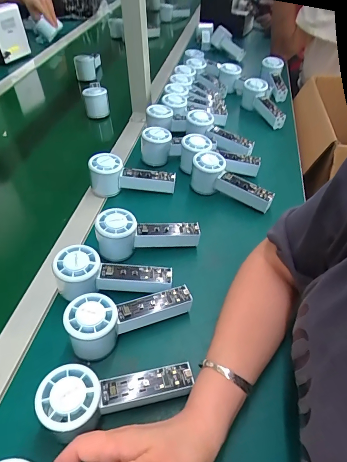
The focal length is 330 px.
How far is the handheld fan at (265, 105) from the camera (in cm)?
80.2
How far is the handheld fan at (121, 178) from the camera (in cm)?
60.2
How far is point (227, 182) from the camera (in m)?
0.565
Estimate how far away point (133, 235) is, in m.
0.475
